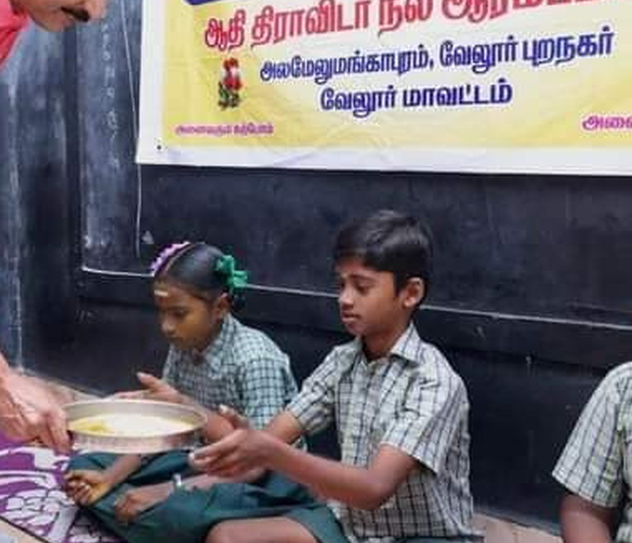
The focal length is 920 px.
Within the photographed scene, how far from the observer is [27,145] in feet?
11.1

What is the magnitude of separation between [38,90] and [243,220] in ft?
3.97

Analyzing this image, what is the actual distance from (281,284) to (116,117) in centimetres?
91

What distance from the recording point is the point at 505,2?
1.88 meters

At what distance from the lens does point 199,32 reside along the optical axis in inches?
99.7

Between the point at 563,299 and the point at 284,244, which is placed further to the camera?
the point at 284,244

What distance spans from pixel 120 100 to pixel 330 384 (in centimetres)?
146

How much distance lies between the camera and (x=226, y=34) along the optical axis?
245 cm

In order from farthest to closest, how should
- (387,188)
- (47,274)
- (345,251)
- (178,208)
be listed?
(47,274) > (178,208) > (387,188) > (345,251)

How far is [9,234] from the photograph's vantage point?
11.4ft

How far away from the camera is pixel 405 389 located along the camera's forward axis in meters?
1.71

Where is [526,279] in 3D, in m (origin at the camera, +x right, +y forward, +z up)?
(0.44, 1.94, -0.02)

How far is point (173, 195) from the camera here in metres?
2.73

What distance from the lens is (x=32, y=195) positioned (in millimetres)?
3363

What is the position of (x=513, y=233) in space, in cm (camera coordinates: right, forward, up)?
(42, 195, 8)

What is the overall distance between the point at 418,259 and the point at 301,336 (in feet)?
2.31

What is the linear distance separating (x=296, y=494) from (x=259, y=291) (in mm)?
621

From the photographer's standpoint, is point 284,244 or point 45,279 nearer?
point 284,244

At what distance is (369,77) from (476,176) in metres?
0.35

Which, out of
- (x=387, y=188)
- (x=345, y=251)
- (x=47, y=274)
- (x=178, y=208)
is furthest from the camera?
(x=47, y=274)

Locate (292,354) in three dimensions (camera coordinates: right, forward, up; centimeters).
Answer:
(-6, 242, -22)

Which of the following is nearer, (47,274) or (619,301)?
(619,301)

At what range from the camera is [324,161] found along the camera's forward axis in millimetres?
2243
